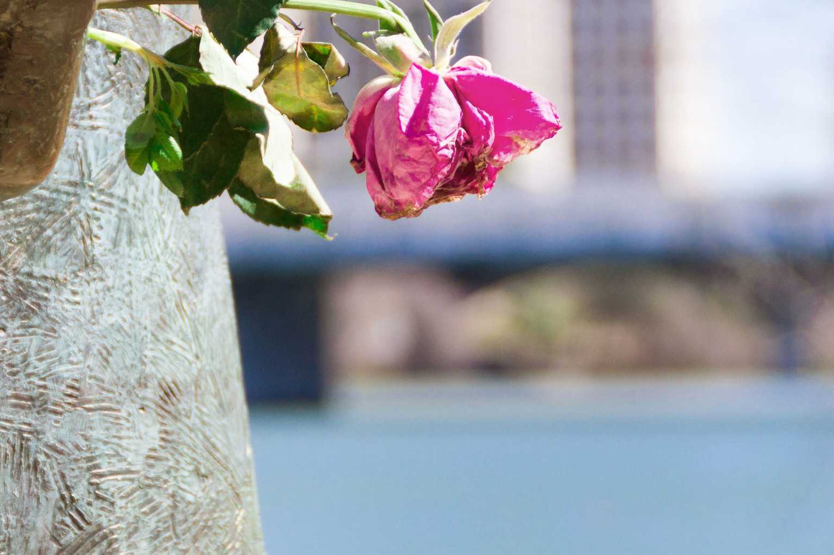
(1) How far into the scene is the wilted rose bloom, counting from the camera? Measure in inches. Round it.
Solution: 33
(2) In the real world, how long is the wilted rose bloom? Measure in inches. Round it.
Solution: 2
